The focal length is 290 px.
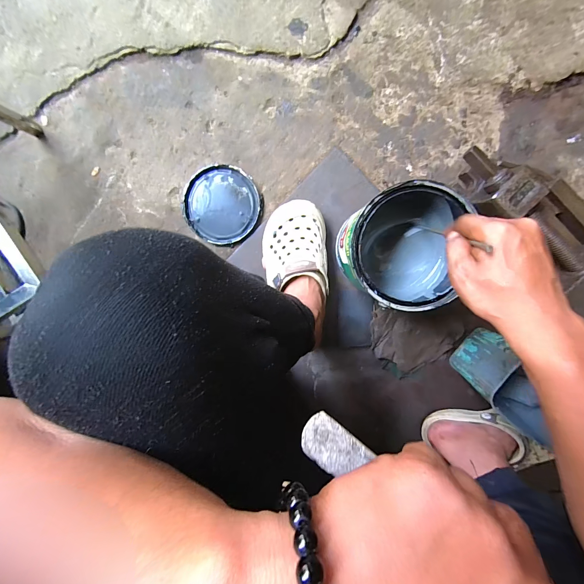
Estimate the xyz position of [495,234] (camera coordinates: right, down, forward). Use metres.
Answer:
(0.170, -0.048, 0.242)

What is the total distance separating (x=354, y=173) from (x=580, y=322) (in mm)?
429

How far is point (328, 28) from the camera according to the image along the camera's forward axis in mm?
538

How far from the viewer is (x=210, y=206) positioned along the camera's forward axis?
580 mm

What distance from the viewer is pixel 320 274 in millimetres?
500

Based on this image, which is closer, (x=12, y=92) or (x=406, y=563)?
(x=406, y=563)

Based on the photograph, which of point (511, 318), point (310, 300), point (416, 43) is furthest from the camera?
point (416, 43)

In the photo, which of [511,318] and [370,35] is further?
[370,35]

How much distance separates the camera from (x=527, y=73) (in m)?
0.541

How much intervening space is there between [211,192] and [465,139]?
0.507 meters

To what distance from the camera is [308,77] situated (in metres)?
0.555

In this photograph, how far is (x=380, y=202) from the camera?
36.8 centimetres

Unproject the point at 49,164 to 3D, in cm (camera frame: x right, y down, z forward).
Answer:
(-48.8, -25.7, 58.5)

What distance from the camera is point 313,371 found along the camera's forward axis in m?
0.613

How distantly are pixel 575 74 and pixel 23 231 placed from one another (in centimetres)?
112.5

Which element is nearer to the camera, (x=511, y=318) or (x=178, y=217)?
(x=511, y=318)

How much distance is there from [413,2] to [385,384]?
0.736 metres

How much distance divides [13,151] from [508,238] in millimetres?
863

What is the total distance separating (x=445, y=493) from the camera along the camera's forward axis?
99 mm

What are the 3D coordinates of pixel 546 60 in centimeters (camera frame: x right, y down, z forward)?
(46.6, -42.5, 53.2)

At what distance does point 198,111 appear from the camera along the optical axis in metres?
0.564

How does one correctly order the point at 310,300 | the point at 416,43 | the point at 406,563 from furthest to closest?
1. the point at 416,43
2. the point at 310,300
3. the point at 406,563

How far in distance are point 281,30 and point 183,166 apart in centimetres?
30.7
